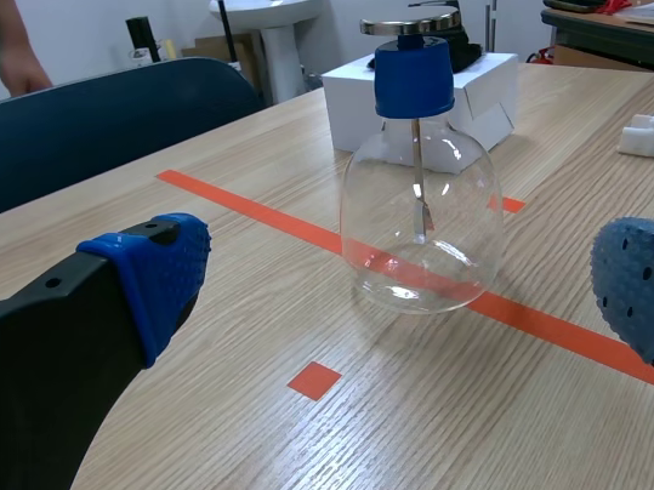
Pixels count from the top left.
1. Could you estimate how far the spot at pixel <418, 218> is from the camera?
~22.5cm
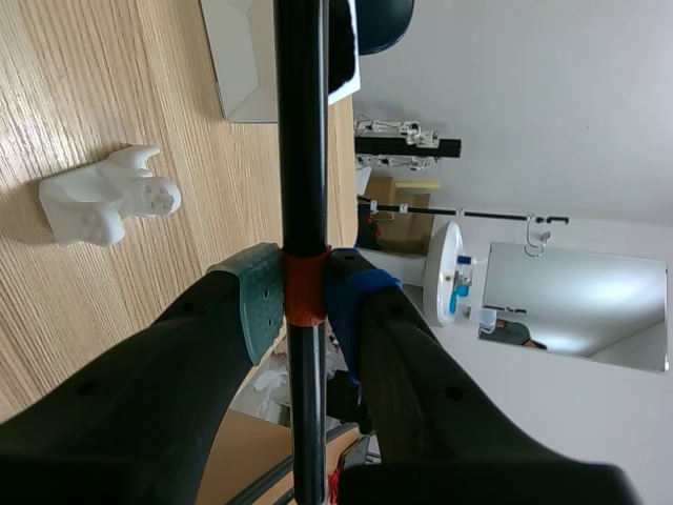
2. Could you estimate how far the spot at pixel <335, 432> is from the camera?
~76.8cm
